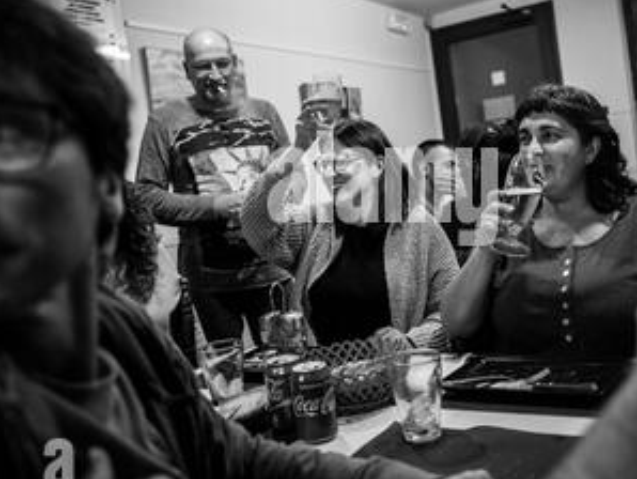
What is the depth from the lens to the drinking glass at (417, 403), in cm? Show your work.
Edges: (416, 349), (418, 445)
Real span across the view ≈ 15.6 cm
Span in pixels = √((418 - 416)² + (445 - 349)²) = 96 px
Focal length ≈ 630 px
Depth = focal length × real span / span in pixels = 630 × 15.6 / 96 = 102.4 cm
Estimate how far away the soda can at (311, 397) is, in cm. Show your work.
Edges: (310, 360), (317, 444)
Real span across the view ≈ 14.0 cm
Span in pixels = √((317 - 310)² + (444 - 360)²) = 84 px
Depth = focal length × real span / span in pixels = 630 × 14.0 / 84 = 105.0 cm
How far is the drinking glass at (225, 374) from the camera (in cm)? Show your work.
Edges: (222, 340), (222, 402)
Real span across the view ≈ 12.4 cm
Span in pixels = 402 - 340 = 62 px
Depth = focal length × real span / span in pixels = 630 × 12.4 / 62 = 126.0 cm
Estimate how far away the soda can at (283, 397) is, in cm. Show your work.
Edges: (283, 353), (278, 440)
Real span across the view ≈ 14.9 cm
Span in pixels = √((283 - 278)² + (440 - 353)²) = 87 px
Depth = focal length × real span / span in pixels = 630 × 14.9 / 87 = 107.9 cm
